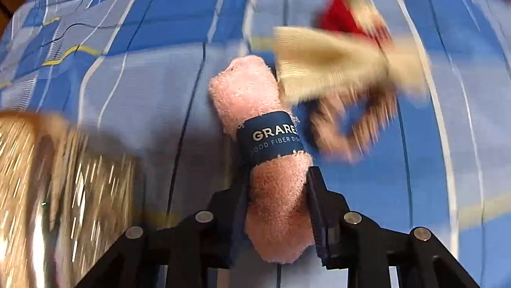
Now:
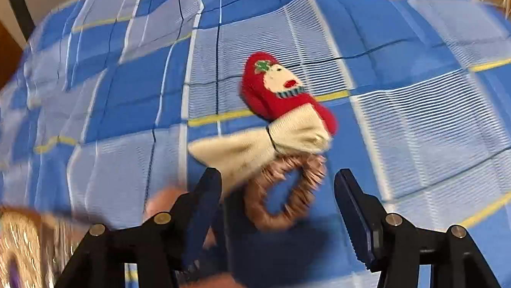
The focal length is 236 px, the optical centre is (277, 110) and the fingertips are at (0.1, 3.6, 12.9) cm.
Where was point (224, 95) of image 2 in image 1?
[293, 23]
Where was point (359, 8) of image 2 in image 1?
out of view
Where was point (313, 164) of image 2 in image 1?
[390, 99]
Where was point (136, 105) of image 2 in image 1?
[181, 21]
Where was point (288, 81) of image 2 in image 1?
[374, 18]
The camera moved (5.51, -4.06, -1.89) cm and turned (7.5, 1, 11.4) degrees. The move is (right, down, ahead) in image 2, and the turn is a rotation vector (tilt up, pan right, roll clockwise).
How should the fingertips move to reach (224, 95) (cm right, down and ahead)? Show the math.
Match in image 1: (293, 23)
Lens distortion: small
With the camera's turn undone = (293, 23) rotated by (-7.5, -1, -11.4) degrees = (275, 56)
Disparity in x = 275 - 224 = 51 px
Pixels from centre = 275 - 277 = -2 px
Depth = (focal length * move right - pixels from centre * move ahead) / disparity = (236 * 5.51 - (-2) * (-1.89)) / 51 = (1300.36 - 3.78) / 51 = 1296.58 / 51 = 25.4 cm
Right of the camera = (x - centre x) * depth / focal length = (224 - 277) * 25.4 / 236 = -5.7 cm
Down from the camera = (y - centre y) * depth / focal length = (95 - 110) * 25.4 / 236 = -1.6 cm
Offset = (right, down, depth) - fingertips = (-5.7, -1.6, 25.4) - (0.1, 3.6, 12.9) = (-5.8, -5.2, 12.5) cm
Between the fingers? no
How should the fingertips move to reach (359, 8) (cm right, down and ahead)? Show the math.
Match in image 1: out of view, so can't triangulate
Depth: about 27.5 cm
Right of the camera: about 10.8 cm
Down from the camera: about -13.3 cm
Offset = (right, down, depth) - fingertips = (10.8, -13.3, 27.5) - (0.1, 3.6, 12.9) = (10.7, -16.9, 14.6) cm
Between the fingers? no
